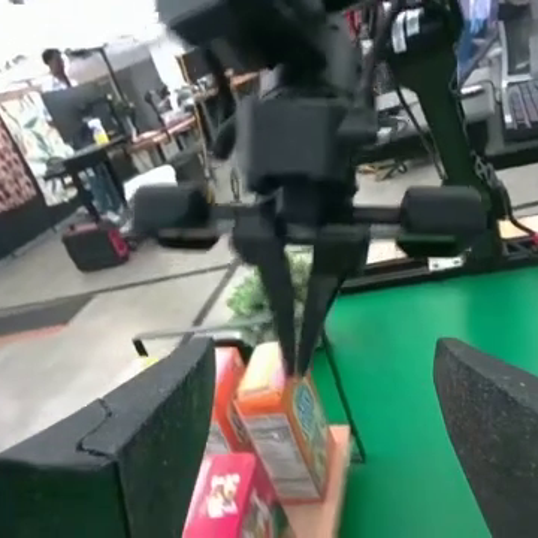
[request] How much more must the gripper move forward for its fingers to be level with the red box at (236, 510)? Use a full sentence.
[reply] The approach-axis offset between the TCP and the red box at (236, 510) is 0.121 m.
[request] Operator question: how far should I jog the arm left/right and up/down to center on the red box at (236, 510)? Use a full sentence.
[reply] The sideways and vertical offset from the gripper's axis to the red box at (236, 510) is 0.037 m to the left and 0.171 m down.
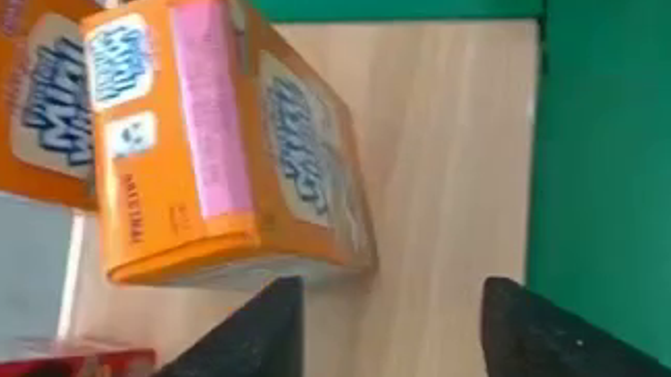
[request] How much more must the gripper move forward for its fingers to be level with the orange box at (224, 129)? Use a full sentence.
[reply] The approach-axis offset between the TCP and the orange box at (224, 129) is 0.053 m.
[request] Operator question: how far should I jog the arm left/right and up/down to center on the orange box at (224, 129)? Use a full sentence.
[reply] The sideways and vertical offset from the gripper's axis to the orange box at (224, 129) is 0.035 m to the left and 0.015 m up.
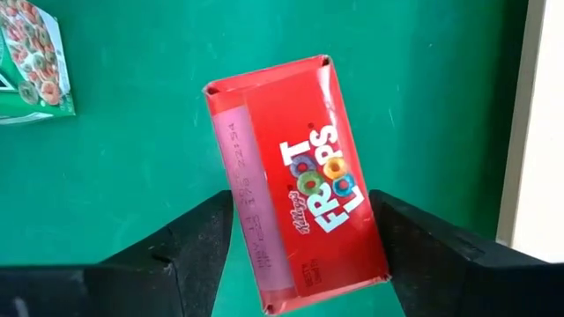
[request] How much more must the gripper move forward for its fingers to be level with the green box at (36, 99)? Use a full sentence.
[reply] The approach-axis offset between the TCP and the green box at (36, 99) is 0.075 m.
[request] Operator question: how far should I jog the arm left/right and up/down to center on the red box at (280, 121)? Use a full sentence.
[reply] The sideways and vertical offset from the gripper's axis to the red box at (280, 121) is 0.011 m to the left and 0.036 m up.
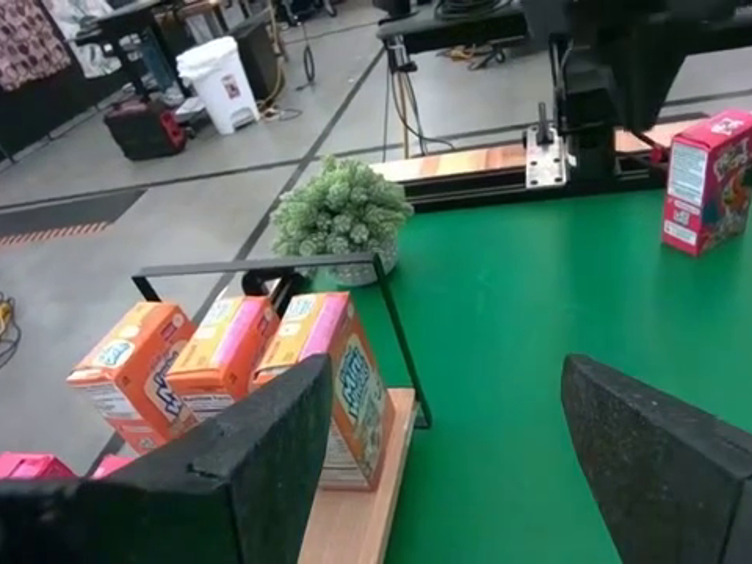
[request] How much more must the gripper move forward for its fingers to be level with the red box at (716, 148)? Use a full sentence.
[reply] The approach-axis offset between the TCP and the red box at (716, 148) is 0.353 m.
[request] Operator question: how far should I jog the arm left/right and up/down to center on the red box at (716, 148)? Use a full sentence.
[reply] The sideways and vertical offset from the gripper's axis to the red box at (716, 148) is 0.259 m to the right and 0.020 m up.
